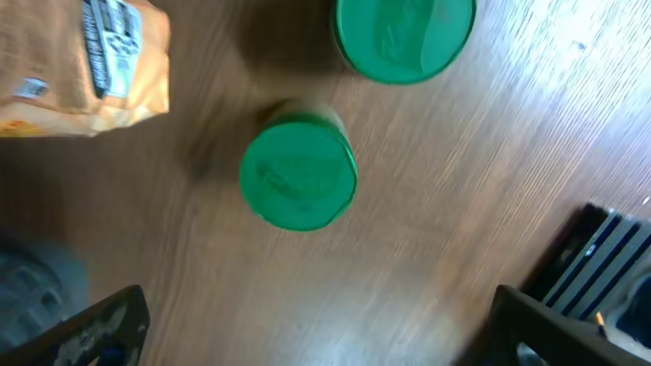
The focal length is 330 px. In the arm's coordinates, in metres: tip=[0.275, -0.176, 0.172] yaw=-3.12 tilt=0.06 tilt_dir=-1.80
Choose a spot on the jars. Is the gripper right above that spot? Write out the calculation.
Jars: at (298, 175)
Where the gripper would land: (320, 182)
Gap right in the picture ≈ -0.012 m
Gap up in the picture ≈ 0.004 m
Picture right, in the arm's axes = (cos(yaw), sin(yaw)) = (cos(-3.12), sin(-3.12)) = (-1.000, -0.022)
Picture up, in the arm's axes = (-sin(yaw), cos(yaw)) = (0.022, -1.000)
Move = gap right × picture right + gap up × picture up = -0.012 × (-1.000, -0.022) + 0.004 × (0.022, -1.000) = (0.012, -0.004) m
Goal = tip + move = (0.275, -0.176) + (0.012, -0.004) = (0.287, -0.180) m
Distance to move = √(0.012² + (-0.004)²) = 0.013 m
Lined up (within 0.02 m)? 0.013 < 0.02, so yes
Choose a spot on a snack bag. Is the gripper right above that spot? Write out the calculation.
Snack bag: at (87, 61)
Where the gripper would land: (320, 182)
Gap right in the picture ≈ -0.118 m
Gap up in the picture ≈ 0.064 m
Picture right, in the arm's axes = (cos(yaw), sin(yaw)) = (cos(-3.12), sin(-3.12)) = (-1.000, -0.022)
Picture up, in the arm's axes = (-sin(yaw), cos(yaw)) = (0.022, -1.000)
Move = gap right × picture right + gap up × picture up = -0.118 × (-1.000, -0.022) + 0.064 × (0.022, -1.000) = (0.119, -0.061) m
Goal = tip + move = (0.275, -0.176) + (0.119, -0.061) = (0.394, -0.237) m
Distance to move = √(0.119² + (-0.061)²) = 0.134 m
Lined up (within 0.02 m)? 0.134 ≥ 0.02, so no
